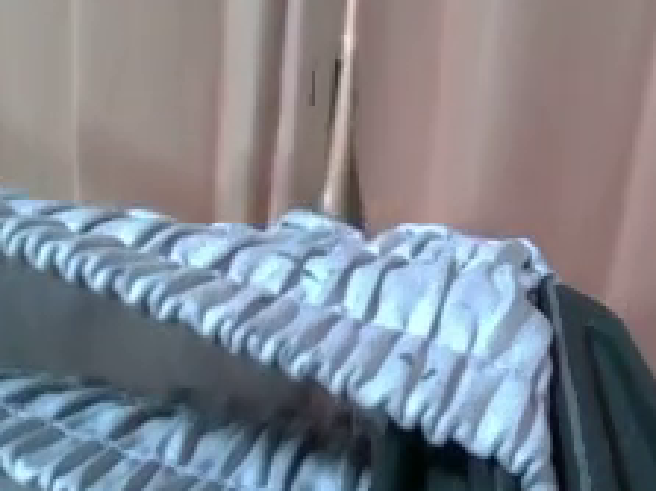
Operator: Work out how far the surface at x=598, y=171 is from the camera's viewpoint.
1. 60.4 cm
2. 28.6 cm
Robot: 1
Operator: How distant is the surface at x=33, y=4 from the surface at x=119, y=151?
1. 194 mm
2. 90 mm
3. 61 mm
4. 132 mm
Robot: 4
